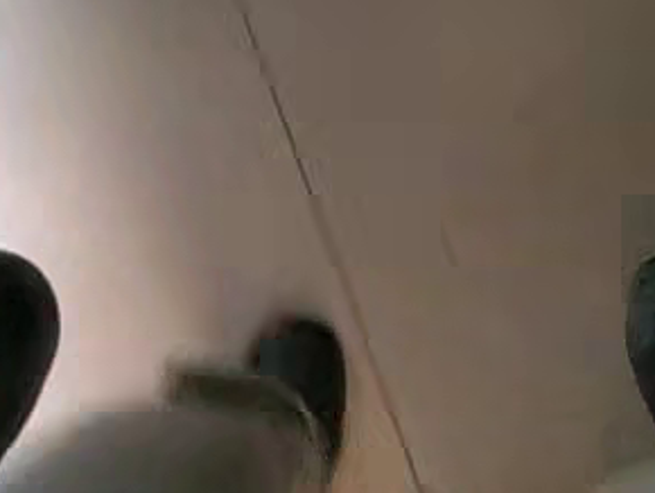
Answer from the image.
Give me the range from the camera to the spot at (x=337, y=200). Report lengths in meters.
0.633 m.
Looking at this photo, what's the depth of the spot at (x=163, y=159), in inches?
25.0 in.
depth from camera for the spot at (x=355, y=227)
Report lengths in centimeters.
63.4 cm.
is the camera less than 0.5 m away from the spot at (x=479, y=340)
No.
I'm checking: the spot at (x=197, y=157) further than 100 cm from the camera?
No.
